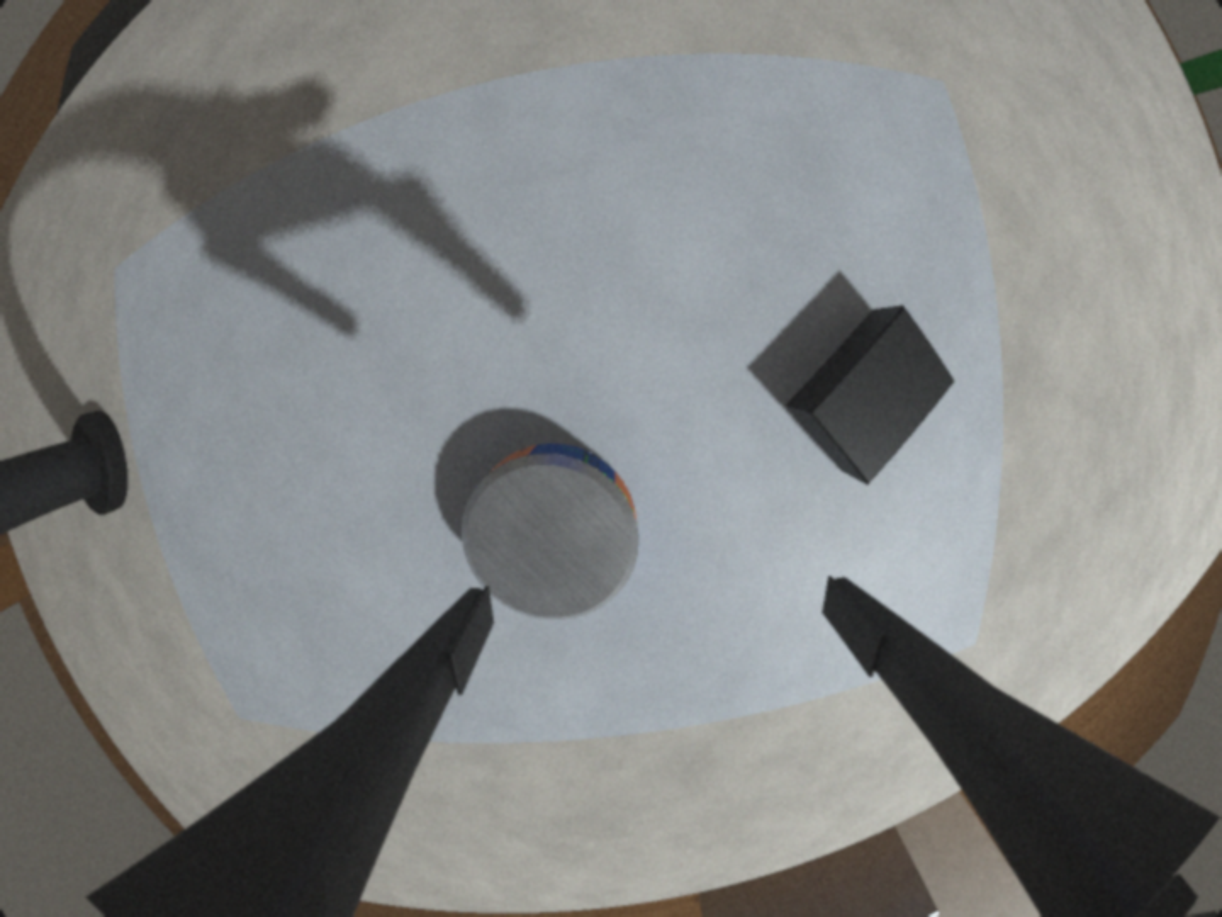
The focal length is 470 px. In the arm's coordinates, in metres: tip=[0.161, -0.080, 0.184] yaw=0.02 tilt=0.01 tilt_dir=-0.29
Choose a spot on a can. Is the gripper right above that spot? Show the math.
Can: at (552, 532)
Spot straight below the gripper: (636, 471)
Offset right in the picture ~ -0.040 m
Offset up in the picture ~ -0.019 m
Picture right, in the arm's axes = (cos(yaw), sin(yaw)) = (cos(0.02), sin(0.02)) = (1.000, 0.020)
Picture up, in the arm's axes = (-sin(yaw), cos(yaw)) = (-0.020, 1.000)
Move = offset right * picture right + offset up * picture up = -0.040 * (1.000, 0.020) + (-0.019) * (-0.020, 1.000) = (-0.040, -0.020) m
Target = tip + move = (0.161, -0.080) + (-0.040, -0.020) = (0.121, -0.100) m
Length of the move = sqrt((-0.040)**2 + (-0.020)**2) = 0.045 m
Lined up (within 0.02 m)? 0.045 >= 0.02, so no
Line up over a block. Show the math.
Block: at (873, 393)
Spot straight below the gripper: (636, 471)
Offset right in the picture ~ 0.113 m
Offset up in the picture ~ 0.044 m
Picture right, in the arm's axes = (cos(yaw), sin(yaw)) = (cos(0.02), sin(0.02)) = (1.000, 0.020)
Picture up, in the arm's axes = (-sin(yaw), cos(yaw)) = (-0.020, 1.000)
Move = offset right * picture right + offset up * picture up = 0.113 * (1.000, 0.020) + 0.044 * (-0.020, 1.000) = (0.112, 0.046) m
Target = tip + move = (0.161, -0.080) + (0.112, 0.046) = (0.273, -0.034) m
Length of the move = sqrt(0.112**2 + 0.046**2) = 0.121 m
Already lined up (within 0.02 m)? 0.121 >= 0.02, so no
